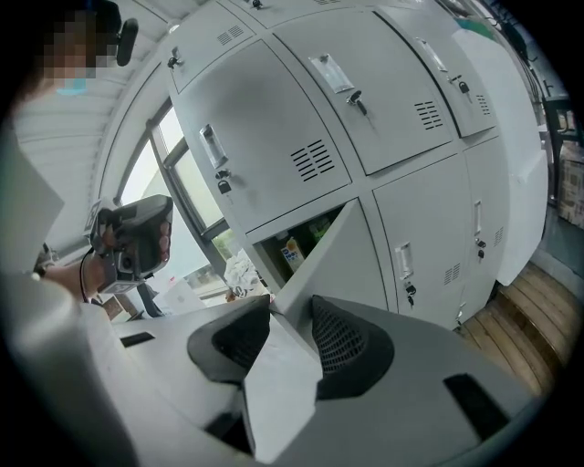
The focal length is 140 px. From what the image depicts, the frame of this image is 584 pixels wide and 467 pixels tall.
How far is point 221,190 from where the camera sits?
247mm

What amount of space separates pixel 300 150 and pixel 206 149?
21.7 cm

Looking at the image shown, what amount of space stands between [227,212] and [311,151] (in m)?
0.228

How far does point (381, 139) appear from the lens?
0.207m

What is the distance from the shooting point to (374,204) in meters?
0.254

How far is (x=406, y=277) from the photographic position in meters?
0.295

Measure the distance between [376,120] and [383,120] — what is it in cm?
1.6

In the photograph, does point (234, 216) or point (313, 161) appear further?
point (234, 216)

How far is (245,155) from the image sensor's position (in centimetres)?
25.9

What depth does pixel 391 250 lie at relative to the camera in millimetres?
279

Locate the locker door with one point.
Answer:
(332, 251)

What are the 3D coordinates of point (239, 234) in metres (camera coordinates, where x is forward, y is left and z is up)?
(0.323, 0.127, -0.009)

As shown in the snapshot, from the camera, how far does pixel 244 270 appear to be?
109.5 cm

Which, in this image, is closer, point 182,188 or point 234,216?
point 234,216

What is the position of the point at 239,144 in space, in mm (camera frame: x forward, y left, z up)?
(253, 110, 182)

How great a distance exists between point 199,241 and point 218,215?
0.338 meters

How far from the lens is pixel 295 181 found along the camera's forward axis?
26.5 cm
